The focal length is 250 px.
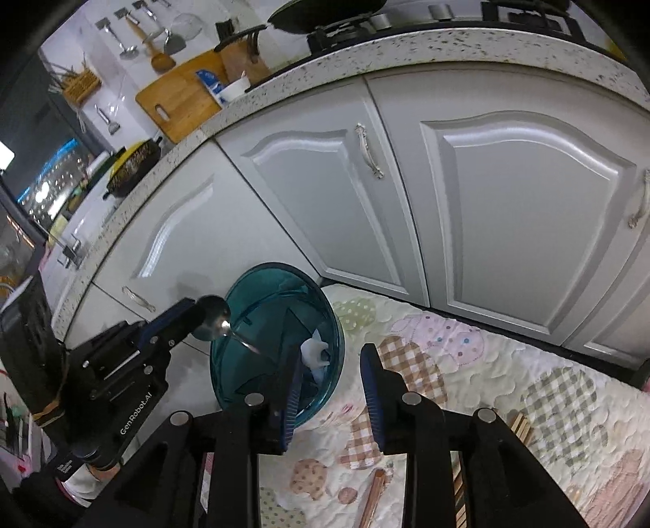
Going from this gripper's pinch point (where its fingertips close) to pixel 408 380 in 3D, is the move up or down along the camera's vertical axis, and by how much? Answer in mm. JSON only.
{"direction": "down", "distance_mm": 57}

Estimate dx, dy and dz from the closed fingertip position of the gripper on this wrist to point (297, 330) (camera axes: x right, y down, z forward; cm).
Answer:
(-2.8, 0.1, 9.0)

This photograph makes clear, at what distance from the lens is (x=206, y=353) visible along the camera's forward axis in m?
0.687

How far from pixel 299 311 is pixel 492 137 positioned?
0.322 metres

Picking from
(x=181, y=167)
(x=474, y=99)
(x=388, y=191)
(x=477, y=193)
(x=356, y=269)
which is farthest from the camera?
(x=356, y=269)

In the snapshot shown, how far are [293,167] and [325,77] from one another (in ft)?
0.864

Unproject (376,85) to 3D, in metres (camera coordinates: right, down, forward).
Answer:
(0.066, -0.274, 0.252)

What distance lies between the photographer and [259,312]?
22.2cm

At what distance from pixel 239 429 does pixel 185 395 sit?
0.777 m

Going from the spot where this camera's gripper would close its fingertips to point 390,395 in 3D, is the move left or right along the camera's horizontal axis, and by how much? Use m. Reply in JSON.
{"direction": "right", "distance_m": 0.022}

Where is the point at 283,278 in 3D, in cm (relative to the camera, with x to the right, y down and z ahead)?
(-3.4, -0.8, 19.5)

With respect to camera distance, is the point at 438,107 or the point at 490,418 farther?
the point at 438,107

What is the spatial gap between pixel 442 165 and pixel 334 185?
24.0 cm

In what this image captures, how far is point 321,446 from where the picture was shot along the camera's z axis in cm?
23.1

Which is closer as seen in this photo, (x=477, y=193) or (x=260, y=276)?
(x=260, y=276)

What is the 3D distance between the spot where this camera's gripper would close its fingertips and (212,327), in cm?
11.1

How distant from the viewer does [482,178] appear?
29.3cm

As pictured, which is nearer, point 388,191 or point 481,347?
point 481,347

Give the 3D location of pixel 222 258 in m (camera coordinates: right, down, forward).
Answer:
(-0.298, -0.084, 0.659)

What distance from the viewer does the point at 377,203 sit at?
474 mm

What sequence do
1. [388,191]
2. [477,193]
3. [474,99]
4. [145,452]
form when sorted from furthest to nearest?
[388,191] → [477,193] → [474,99] → [145,452]

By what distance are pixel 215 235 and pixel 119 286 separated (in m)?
0.299

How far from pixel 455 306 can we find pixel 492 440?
0.660 meters

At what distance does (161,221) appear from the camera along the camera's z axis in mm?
492

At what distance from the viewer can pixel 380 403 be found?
0.081 metres

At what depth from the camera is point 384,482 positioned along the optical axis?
0.601 feet

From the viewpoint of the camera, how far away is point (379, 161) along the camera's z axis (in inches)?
14.75
